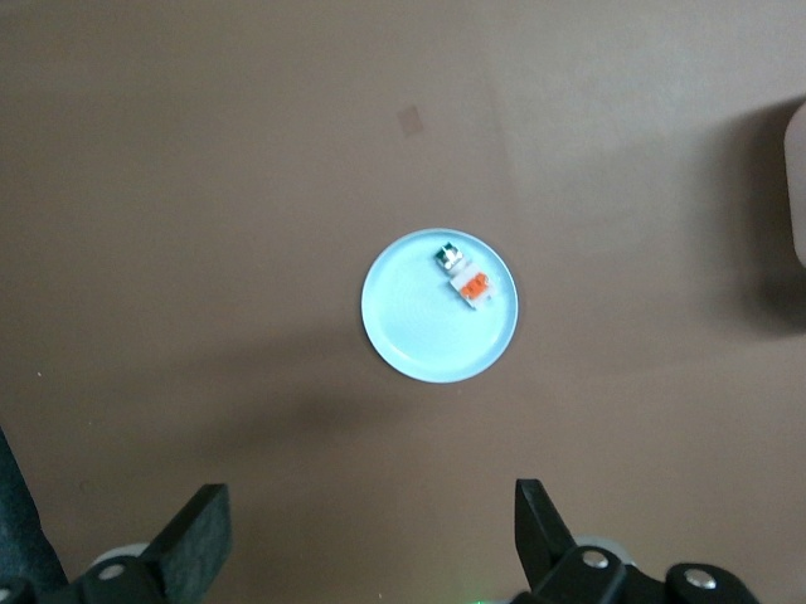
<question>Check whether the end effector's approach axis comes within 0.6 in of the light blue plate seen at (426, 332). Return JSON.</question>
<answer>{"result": false}</answer>
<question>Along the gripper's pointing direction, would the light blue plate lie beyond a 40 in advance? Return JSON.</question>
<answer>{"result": false}</answer>
